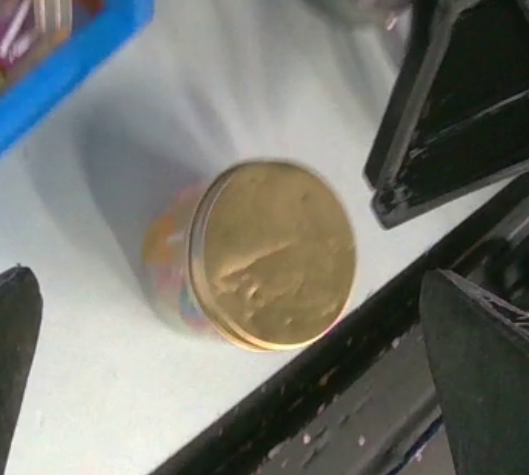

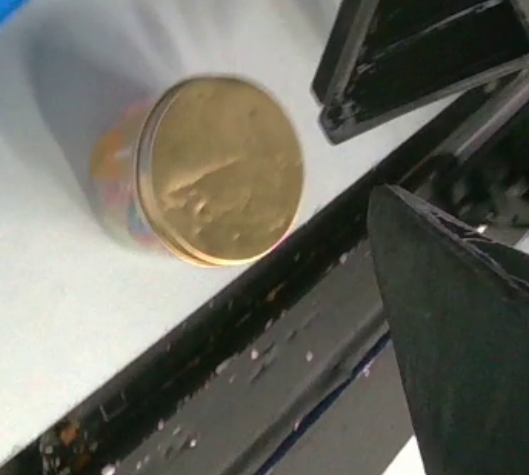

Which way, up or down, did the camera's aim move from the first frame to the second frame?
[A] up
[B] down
[B] down
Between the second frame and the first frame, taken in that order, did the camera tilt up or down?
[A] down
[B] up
[B] up
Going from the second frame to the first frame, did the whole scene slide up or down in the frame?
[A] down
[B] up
[A] down
